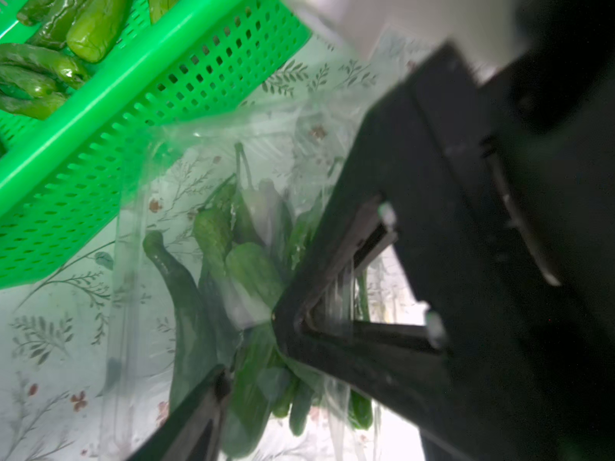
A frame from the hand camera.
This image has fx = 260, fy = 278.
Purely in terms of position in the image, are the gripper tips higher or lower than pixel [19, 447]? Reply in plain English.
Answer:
In the image, the gripper tips appear higher than pixel [19, 447].
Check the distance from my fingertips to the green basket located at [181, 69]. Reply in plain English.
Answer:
roughly 0.152 meters
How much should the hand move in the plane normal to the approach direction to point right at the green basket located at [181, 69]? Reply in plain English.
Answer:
You'd move 0.071 meters left and 0.097 meters up.
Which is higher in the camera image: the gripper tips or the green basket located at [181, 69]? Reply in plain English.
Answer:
The green basket located at [181, 69] is higher in the camera image.
